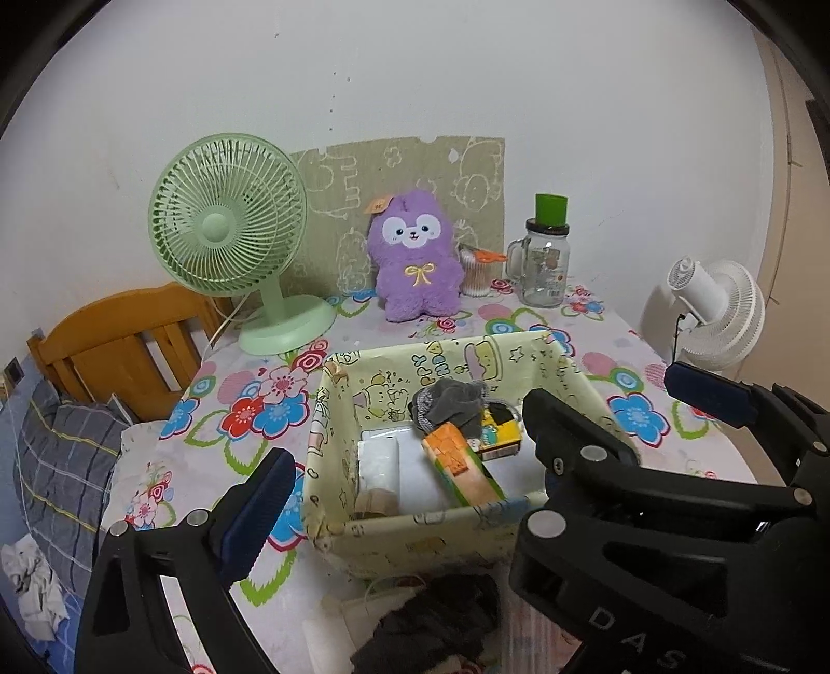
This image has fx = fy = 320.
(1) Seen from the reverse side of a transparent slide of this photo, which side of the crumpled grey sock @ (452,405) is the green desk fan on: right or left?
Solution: right
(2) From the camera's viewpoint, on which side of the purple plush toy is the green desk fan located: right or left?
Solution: left
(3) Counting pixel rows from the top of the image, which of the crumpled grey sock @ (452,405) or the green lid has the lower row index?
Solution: the green lid
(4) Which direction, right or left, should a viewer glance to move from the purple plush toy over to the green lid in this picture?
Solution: right
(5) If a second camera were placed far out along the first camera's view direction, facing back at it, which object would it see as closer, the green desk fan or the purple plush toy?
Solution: the purple plush toy
